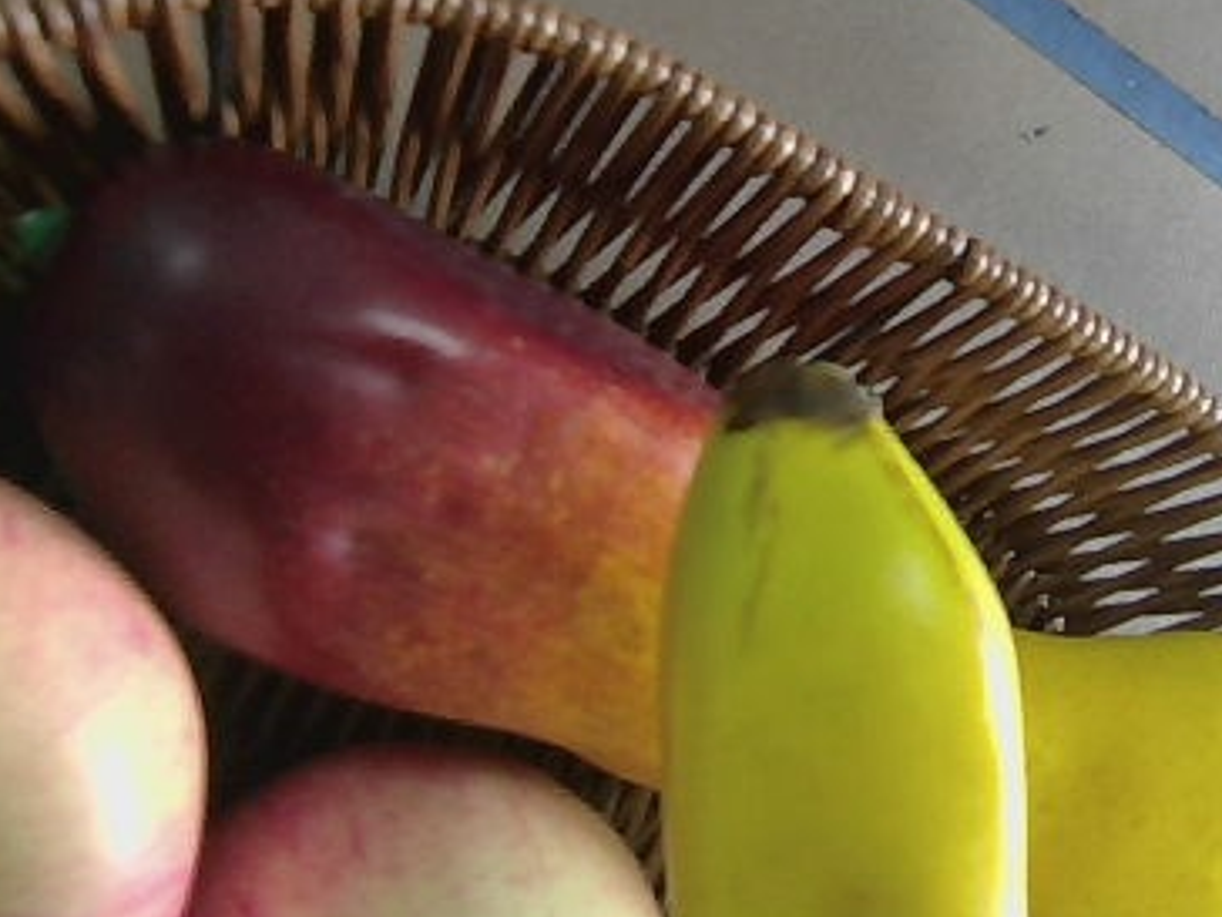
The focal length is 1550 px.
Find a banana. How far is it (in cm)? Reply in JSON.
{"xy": [840, 649], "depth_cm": 11.2}
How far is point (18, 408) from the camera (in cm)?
21.9
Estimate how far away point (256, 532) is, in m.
0.182
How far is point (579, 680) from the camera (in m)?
0.198
